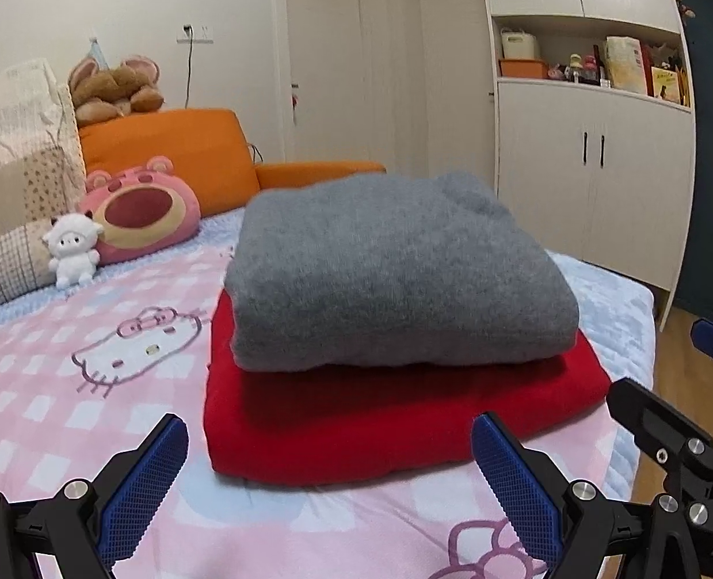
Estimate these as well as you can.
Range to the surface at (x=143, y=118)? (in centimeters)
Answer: The distance from the camera to the surface at (x=143, y=118) comes out to 85.9 centimeters.
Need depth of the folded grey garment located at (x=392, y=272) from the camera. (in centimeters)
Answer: From the viewpoint of this photo, the folded grey garment located at (x=392, y=272) is 17.2 centimeters away.
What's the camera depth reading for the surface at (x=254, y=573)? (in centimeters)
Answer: The surface at (x=254, y=573) is at a depth of 13.1 centimeters.
